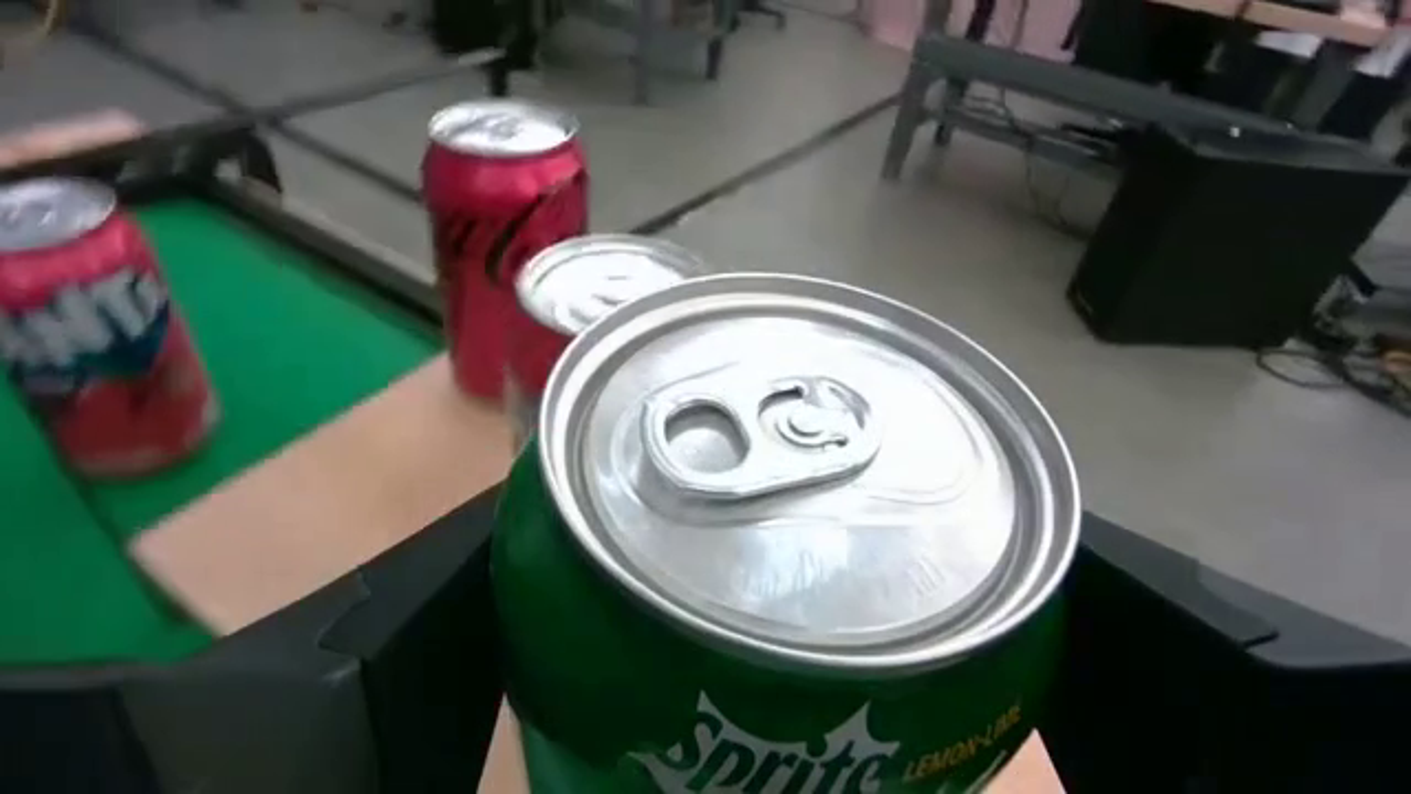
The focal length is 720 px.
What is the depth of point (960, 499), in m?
0.07
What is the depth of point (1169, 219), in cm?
182.6
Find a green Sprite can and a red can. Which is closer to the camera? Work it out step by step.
Green Sprite can: pixel (785, 526), depth ≈ 6.9 cm
Red can: pixel (100, 360), depth ≈ 29.1 cm
Compare the depths: 6.9 < 29.1
Closer to the camera: green Sprite can
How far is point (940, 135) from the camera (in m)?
3.06
